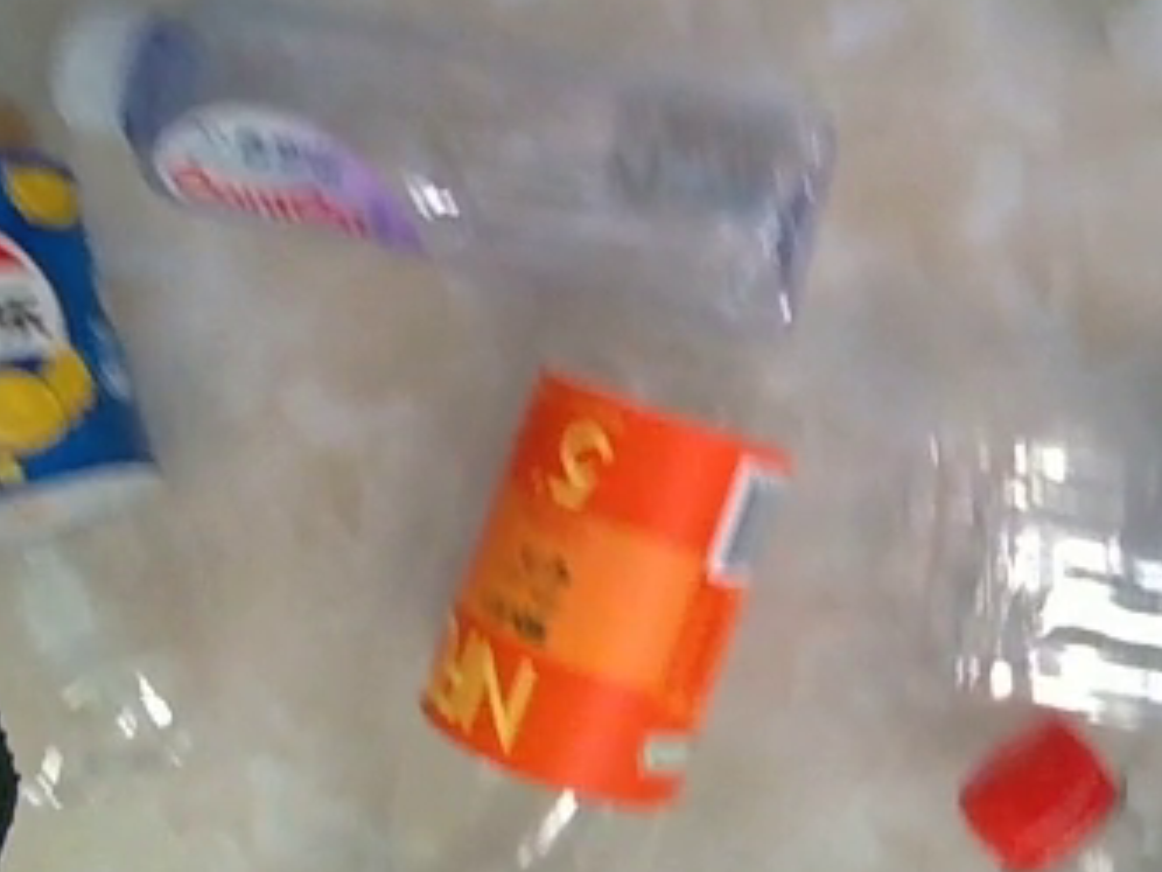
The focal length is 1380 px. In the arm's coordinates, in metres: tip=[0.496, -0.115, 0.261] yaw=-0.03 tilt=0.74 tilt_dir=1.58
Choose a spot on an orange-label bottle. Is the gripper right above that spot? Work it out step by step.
Orange-label bottle: at (603, 590)
Going straight down, the gripper lands at: (697, 674)
Error right in the image ≈ -0.018 m
Error up in the image ≈ 0.015 m
Image right, in the arm's axes = (cos(yaw), sin(yaw)) = (cos(-0.03), sin(-0.03)) = (1.000, -0.030)
Image up, in the arm's axes = (-sin(yaw), cos(yaw)) = (0.030, 1.000)
Move = error right × image right + error up × image up = -0.018 × (1.000, -0.030) + 0.015 × (0.030, 1.000) = (-0.018, 0.016) m
Target = tip + move = (0.496, -0.115) + (-0.018, 0.016) = (0.478, -0.099) m
Length of the move = √((-0.018)² + 0.016²) = 0.024 m
Lined up (within 0.02 m)? 0.024 ≥ 0.02, so no
